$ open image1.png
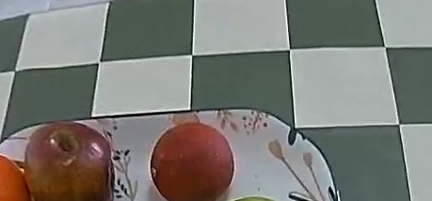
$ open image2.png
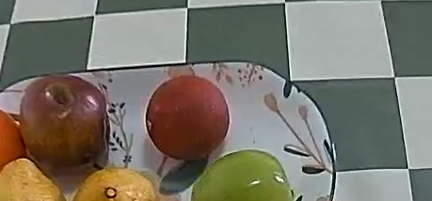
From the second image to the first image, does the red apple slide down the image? yes
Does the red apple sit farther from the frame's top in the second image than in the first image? no
